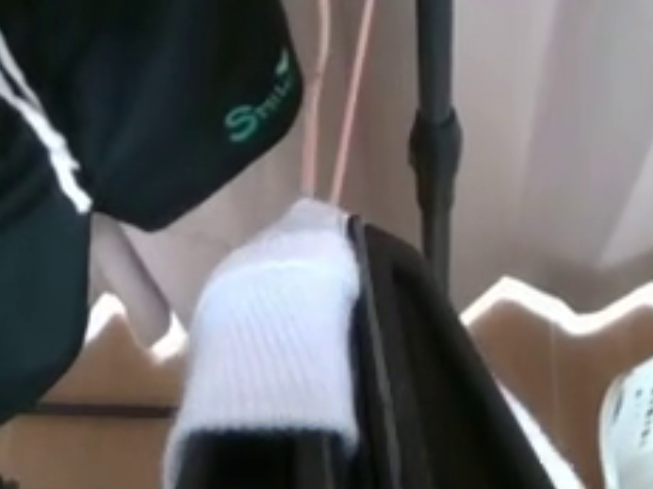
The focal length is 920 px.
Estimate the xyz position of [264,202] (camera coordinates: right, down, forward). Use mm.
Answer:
(-82, -53, 1180)

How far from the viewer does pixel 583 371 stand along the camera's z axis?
1.400 meters

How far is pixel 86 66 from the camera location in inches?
25.36

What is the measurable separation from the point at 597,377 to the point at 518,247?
24.2 cm

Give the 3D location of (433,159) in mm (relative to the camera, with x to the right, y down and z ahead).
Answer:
(69, -55, 614)

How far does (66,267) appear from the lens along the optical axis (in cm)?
74.0

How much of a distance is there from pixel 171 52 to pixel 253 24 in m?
0.087

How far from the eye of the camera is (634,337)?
141.9 centimetres

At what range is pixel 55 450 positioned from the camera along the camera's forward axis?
140.5cm

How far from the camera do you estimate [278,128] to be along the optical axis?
0.874 meters

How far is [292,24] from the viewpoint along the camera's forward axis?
3.068 ft

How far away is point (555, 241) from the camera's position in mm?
1276

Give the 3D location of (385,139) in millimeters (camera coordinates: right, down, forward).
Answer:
(65, -118, 1071)

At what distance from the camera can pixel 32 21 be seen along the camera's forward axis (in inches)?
22.30
